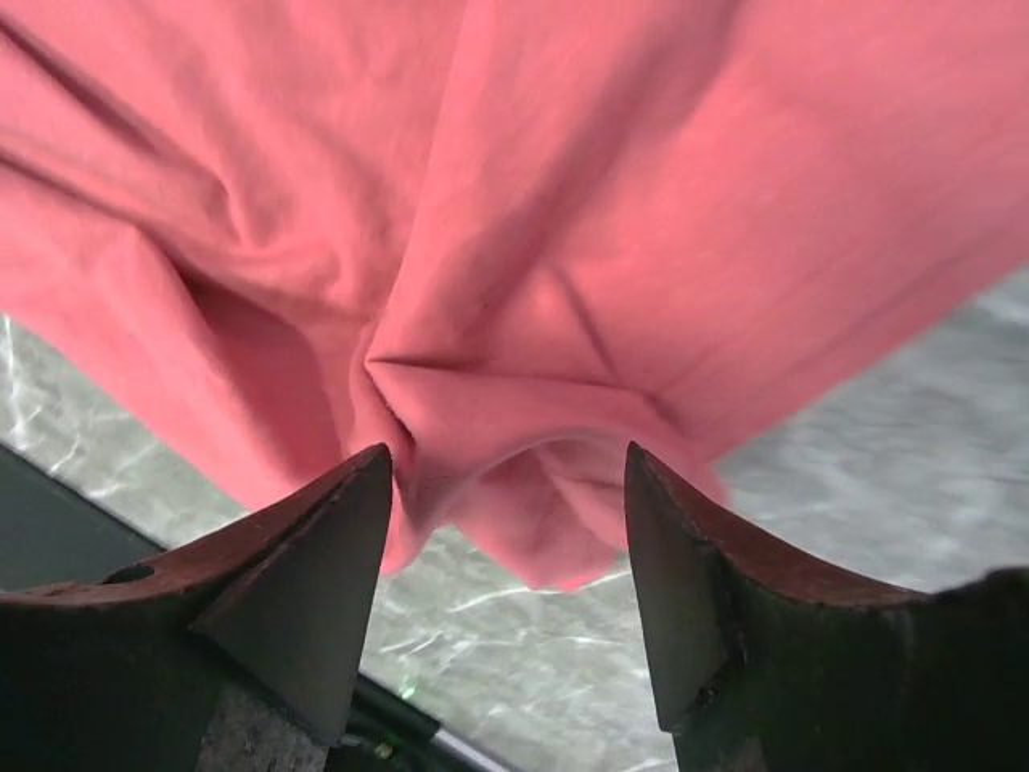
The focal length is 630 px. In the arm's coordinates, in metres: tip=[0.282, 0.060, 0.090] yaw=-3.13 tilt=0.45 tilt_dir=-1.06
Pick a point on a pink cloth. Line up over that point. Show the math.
Pink cloth: at (508, 240)
Going straight down, the gripper lands at: (564, 336)
Gap right in the picture ≈ -0.015 m
Gap up in the picture ≈ 0.036 m
Picture right, in the arm's axes = (cos(yaw), sin(yaw)) = (cos(-3.13), sin(-3.13)) = (-1.000, -0.012)
Picture up, in the arm's axes = (-sin(yaw), cos(yaw)) = (0.012, -1.000)
Move = gap right × picture right + gap up × picture up = -0.015 × (-1.000, -0.012) + 0.036 × (0.012, -1.000) = (0.015, -0.036) m
New position = tip + move = (0.282, 0.060) + (0.015, -0.036) = (0.297, 0.024) m
Distance to move = √(0.015² + (-0.036)²) = 0.039 m
Lined up before moving (within 0.02 m)? 0.039 ≥ 0.02, so no
